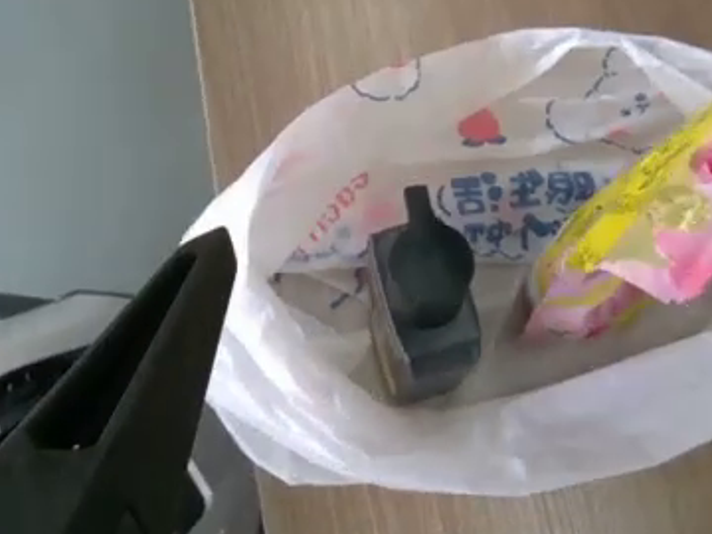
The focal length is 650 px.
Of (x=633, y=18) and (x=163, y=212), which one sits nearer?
(x=633, y=18)

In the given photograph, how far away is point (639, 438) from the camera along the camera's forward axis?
0.30 metres

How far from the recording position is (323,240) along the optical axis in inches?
14.12

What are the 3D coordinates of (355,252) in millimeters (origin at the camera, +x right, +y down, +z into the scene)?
(0, -8, 363)

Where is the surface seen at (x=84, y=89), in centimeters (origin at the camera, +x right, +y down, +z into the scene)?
(-48.8, -32.1, 124.0)

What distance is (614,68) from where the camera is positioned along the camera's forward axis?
32.3 cm

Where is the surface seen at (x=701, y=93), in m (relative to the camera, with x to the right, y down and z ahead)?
(0.169, -0.085, 0.300)

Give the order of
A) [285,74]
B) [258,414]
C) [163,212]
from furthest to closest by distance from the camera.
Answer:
[163,212]
[285,74]
[258,414]

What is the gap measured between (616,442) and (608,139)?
0.556 ft

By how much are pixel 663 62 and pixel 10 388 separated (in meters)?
0.90

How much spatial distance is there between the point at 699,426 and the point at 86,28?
1.30m

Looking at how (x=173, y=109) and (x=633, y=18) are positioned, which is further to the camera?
(x=173, y=109)

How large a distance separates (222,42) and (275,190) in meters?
0.15

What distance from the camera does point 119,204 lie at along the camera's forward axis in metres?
1.16

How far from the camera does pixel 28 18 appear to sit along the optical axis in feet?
4.27

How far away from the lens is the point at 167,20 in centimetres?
127.9

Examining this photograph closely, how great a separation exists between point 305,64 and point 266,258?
0.14 meters

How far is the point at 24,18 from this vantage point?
1303 mm

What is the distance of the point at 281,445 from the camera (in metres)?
0.30

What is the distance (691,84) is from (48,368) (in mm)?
863

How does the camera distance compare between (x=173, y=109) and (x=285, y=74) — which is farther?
(x=173, y=109)

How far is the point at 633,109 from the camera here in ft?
1.11

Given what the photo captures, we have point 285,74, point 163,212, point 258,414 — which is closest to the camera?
point 258,414
